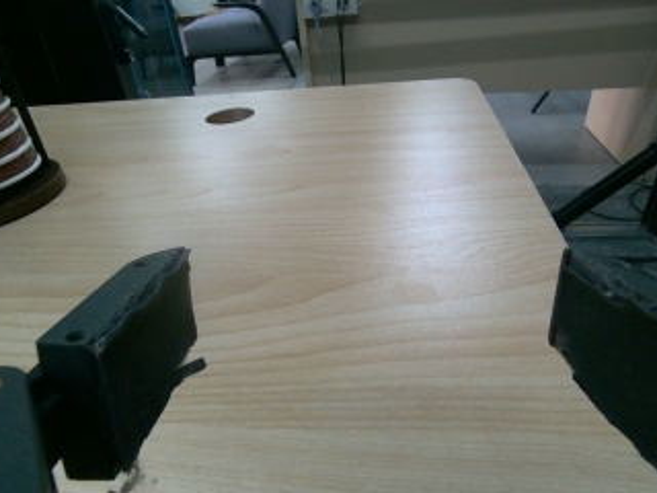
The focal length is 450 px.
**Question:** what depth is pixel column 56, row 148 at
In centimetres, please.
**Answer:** About 42.0 cm from the camera.

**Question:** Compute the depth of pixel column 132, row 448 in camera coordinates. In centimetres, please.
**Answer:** Approximately 7.3 cm.

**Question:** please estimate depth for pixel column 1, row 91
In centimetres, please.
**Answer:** Around 30.5 cm.

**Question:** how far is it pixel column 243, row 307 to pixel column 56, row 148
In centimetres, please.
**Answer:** I'd say 32.6 cm.

